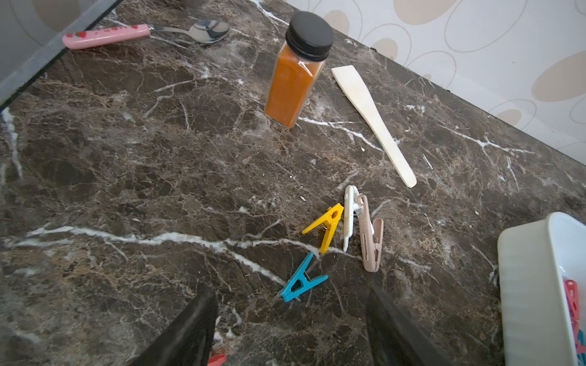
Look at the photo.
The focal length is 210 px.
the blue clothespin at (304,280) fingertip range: 11 cm.
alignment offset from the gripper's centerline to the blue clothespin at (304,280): Right 1 cm; down 8 cm.
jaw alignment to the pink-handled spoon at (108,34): Left 20 cm; up 12 cm.
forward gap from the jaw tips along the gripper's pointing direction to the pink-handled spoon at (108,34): 21 cm.
